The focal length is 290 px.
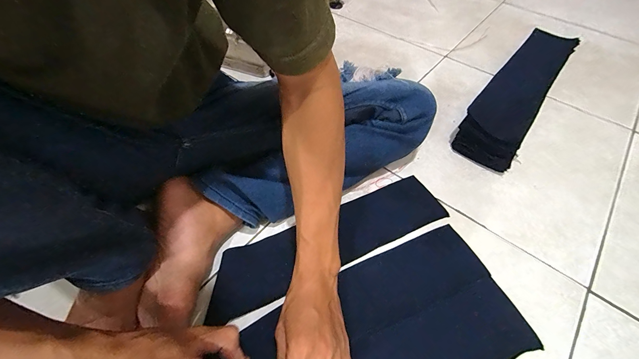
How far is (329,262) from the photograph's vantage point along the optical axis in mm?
346

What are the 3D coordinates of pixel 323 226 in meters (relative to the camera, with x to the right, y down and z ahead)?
(0.004, 0.055, 0.341)

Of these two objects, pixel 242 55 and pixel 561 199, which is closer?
pixel 561 199

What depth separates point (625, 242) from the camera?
0.434 metres

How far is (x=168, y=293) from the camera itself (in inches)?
12.97

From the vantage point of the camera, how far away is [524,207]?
1.522 feet

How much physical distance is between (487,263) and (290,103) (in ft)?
1.125

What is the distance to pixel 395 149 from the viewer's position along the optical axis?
0.449 meters

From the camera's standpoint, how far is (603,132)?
22.04 inches

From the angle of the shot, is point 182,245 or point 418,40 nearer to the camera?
point 182,245

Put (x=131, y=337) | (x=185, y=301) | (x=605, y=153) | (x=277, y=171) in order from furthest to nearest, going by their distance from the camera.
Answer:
1. (x=605, y=153)
2. (x=277, y=171)
3. (x=185, y=301)
4. (x=131, y=337)

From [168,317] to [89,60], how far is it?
0.871 feet

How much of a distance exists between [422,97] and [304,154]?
226 millimetres

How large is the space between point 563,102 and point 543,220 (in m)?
0.333

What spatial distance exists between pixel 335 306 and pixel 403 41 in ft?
2.285

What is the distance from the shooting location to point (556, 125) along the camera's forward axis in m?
0.581

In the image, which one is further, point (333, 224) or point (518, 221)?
point (518, 221)

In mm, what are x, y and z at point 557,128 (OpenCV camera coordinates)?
(470, -100, 575)

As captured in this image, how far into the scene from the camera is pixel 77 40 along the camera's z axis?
17.6 centimetres

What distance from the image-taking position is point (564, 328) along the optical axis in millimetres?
359

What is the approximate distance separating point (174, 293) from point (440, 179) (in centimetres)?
42.3

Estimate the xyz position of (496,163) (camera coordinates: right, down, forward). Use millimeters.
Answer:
(300, -27, 494)

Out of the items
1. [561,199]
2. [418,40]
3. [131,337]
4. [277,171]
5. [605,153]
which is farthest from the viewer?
[418,40]
